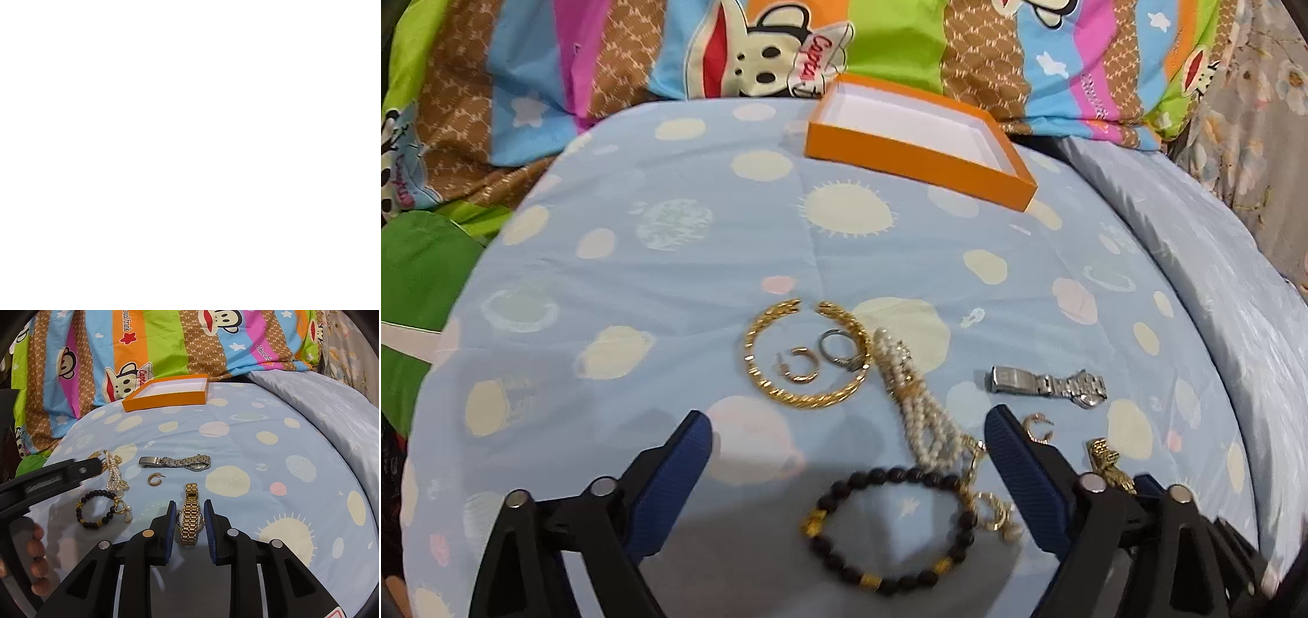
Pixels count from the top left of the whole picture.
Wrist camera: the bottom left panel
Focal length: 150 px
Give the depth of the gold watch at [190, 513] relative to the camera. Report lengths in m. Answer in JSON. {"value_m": 0.11}
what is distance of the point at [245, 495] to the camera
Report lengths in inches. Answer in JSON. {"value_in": 6}
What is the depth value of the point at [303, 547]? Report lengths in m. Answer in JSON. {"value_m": 0.09}
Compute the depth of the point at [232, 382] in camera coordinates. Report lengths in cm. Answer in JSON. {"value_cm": 44}
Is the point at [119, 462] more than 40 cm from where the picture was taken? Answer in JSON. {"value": false}
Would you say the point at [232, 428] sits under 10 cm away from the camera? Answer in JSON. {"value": false}
